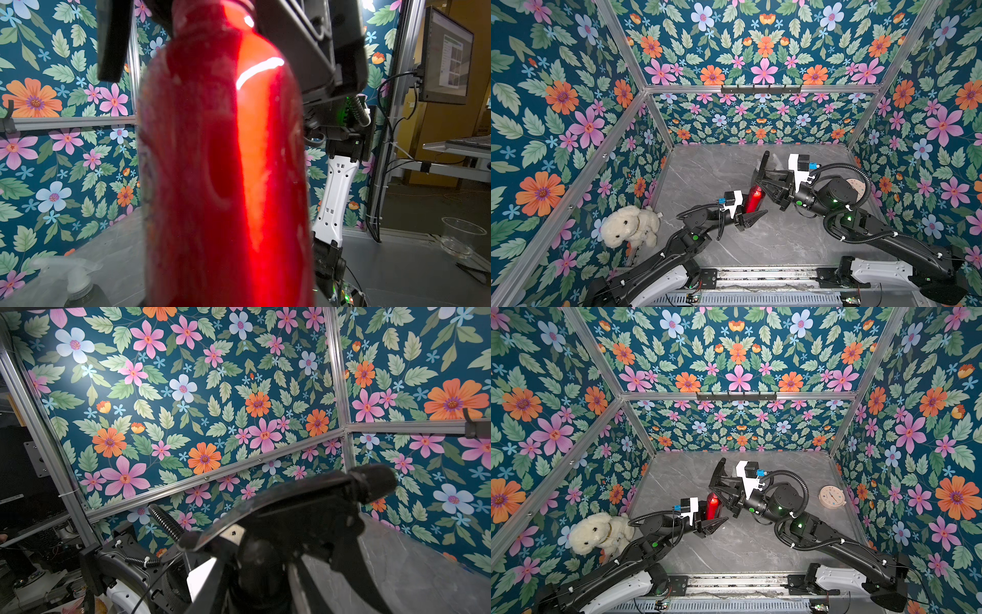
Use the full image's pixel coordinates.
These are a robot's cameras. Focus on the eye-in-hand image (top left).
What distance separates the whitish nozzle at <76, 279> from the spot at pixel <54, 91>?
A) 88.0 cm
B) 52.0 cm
B
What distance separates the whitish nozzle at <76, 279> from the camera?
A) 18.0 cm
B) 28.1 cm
B
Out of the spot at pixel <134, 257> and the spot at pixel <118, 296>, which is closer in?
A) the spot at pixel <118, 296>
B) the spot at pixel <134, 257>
A
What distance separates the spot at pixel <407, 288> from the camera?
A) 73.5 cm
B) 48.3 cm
B
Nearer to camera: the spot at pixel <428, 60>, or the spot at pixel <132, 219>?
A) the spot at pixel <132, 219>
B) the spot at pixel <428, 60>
B
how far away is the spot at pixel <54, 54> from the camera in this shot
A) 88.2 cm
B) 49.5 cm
B
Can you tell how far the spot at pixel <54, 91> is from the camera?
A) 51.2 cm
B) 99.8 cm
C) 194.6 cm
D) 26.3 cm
A
